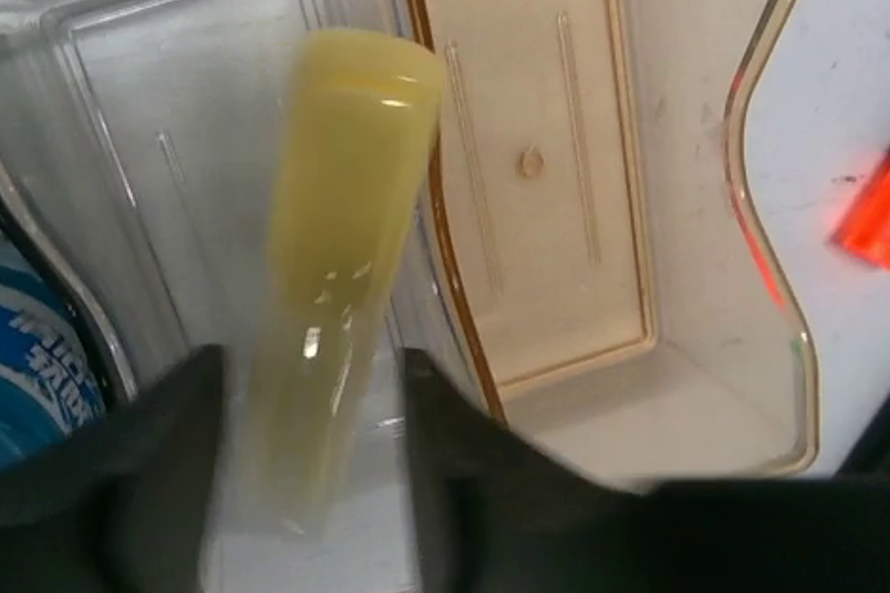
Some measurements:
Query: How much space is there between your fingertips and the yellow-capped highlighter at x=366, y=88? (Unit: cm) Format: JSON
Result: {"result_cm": 5.6}
